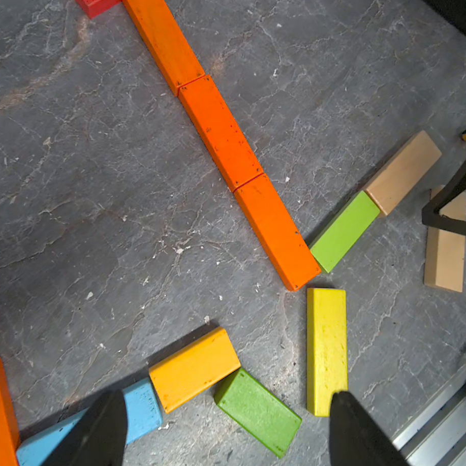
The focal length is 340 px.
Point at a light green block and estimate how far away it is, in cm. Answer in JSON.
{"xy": [340, 235], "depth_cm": 28.7}
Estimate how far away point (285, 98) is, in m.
0.310
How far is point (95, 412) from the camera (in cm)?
8.3
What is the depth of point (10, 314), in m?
0.232
